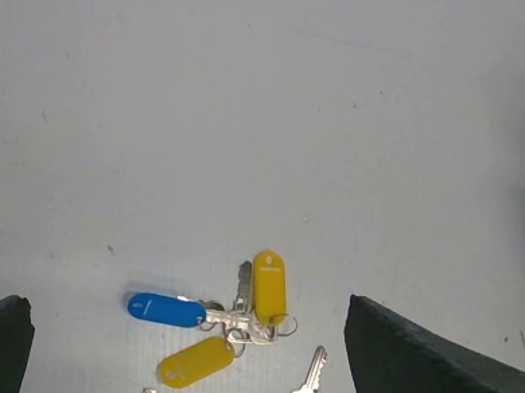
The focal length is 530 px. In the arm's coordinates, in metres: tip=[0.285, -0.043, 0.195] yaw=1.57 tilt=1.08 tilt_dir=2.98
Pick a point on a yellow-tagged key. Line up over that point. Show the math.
Yellow-tagged key: pixel (271, 284)
Where the gripper would land: (105, 323)
Offset right in the image ≈ 0.106 m
Offset up in the image ≈ 0.026 m
Image right, in the arm's axes = (cos(yaw), sin(yaw)) = (cos(1.57), sin(1.57)) = (0.001, 1.000)
Image up, in the arm's axes = (-sin(yaw), cos(yaw)) = (-1.000, 0.001)
Move = offset right × image right + offset up × image up = 0.106 × (0.001, 1.000) + 0.026 × (-1.000, 0.001) = (-0.026, 0.106) m
New position = tip + move = (0.285, -0.043) + (-0.026, 0.106) = (0.259, 0.063) m
Distance to move = √((-0.026)² + 0.106²) = 0.109 m
Lined up before moving (within 0.02 m)? 0.109 ≥ 0.02, so no
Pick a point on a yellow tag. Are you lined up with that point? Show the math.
Yellow tag: pixel (207, 357)
Where the gripper would land: (105, 323)
Offset right in the image ≈ 0.063 m
Offset up in the image ≈ -0.020 m
Image right, in the arm's axes = (cos(yaw), sin(yaw)) = (cos(1.57), sin(1.57)) = (0.001, 1.000)
Image up, in the arm's axes = (-sin(yaw), cos(yaw)) = (-1.000, 0.001)
Move = offset right × image right + offset up × image up = 0.063 × (0.001, 1.000) + (-0.020) × (-1.000, 0.001) = (0.020, 0.063) m
New position = tip + move = (0.285, -0.043) + (0.020, 0.063) = (0.305, 0.020) m
Distance to move = √(0.020² + 0.063²) = 0.066 m
Lined up (within 0.02 m)? 0.066 ≥ 0.02, so no
